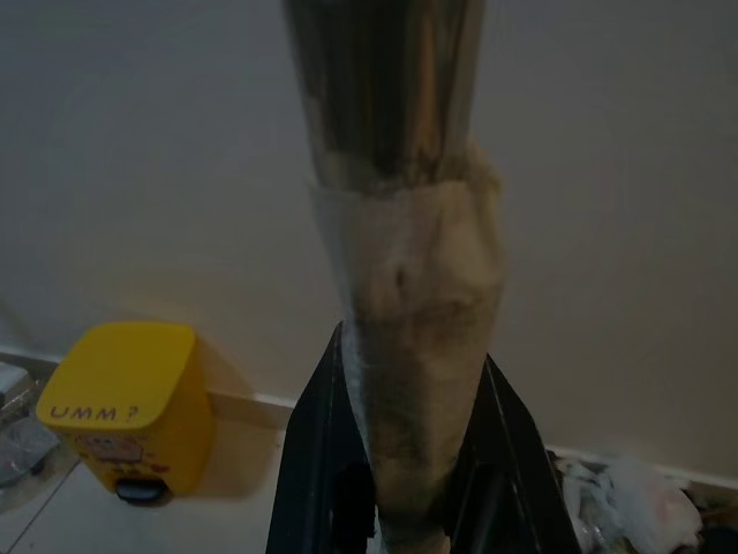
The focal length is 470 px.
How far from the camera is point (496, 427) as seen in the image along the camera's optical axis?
7.0cm

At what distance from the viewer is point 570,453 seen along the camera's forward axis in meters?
0.92

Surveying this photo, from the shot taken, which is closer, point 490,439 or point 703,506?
point 490,439

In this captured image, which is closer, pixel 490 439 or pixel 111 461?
pixel 490 439

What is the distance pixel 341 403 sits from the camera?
0.236 feet

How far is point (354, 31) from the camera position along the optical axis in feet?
0.17

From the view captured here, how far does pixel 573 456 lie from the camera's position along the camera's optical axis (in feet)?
3.00

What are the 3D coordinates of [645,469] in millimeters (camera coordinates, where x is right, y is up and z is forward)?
(508, -362, 870)

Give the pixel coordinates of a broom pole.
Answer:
(397,289)

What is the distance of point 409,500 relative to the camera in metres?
0.07

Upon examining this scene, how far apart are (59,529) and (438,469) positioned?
113.6 centimetres

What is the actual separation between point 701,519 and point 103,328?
1.19 meters

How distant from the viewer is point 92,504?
0.94m

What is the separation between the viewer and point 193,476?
947 millimetres

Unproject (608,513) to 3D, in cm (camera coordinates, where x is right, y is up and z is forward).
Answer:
(43.7, -44.1, 86.4)

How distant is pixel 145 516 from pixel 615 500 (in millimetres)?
900
